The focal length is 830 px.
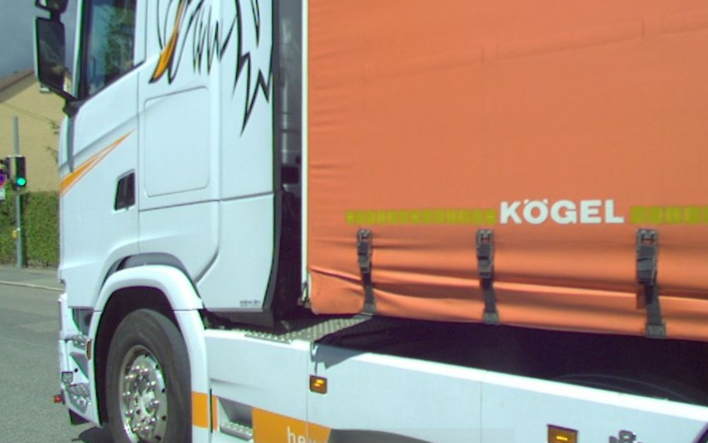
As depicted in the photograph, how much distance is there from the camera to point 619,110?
2456 millimetres

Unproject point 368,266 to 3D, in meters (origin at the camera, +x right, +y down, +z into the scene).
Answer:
(0.06, 0.16, 3.11)

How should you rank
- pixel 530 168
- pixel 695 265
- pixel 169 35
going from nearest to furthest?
1. pixel 695 265
2. pixel 530 168
3. pixel 169 35

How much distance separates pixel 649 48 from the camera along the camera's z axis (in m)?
2.40

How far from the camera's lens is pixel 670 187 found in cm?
235

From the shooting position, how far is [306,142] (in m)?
3.60

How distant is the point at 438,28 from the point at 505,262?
1.45 m

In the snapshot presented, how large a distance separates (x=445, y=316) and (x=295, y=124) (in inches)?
60.5

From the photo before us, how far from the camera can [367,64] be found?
313 centimetres

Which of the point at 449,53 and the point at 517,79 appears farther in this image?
the point at 517,79

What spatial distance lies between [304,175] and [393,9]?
90 centimetres

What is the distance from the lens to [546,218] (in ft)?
8.47

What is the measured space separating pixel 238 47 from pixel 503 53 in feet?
5.92

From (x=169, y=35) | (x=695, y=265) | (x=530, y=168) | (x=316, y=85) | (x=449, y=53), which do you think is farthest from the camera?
(x=449, y=53)

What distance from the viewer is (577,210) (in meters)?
2.96

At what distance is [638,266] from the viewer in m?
2.40

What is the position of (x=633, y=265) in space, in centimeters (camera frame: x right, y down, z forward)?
(81, 13, 241)

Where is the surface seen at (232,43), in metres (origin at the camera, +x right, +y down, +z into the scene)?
(-0.57, -0.82, 3.94)

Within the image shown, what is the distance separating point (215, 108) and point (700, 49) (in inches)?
94.8

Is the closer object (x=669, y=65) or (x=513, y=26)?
(x=669, y=65)

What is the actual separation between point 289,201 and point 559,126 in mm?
1265

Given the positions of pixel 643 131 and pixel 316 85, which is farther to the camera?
pixel 316 85

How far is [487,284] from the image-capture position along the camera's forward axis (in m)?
4.93
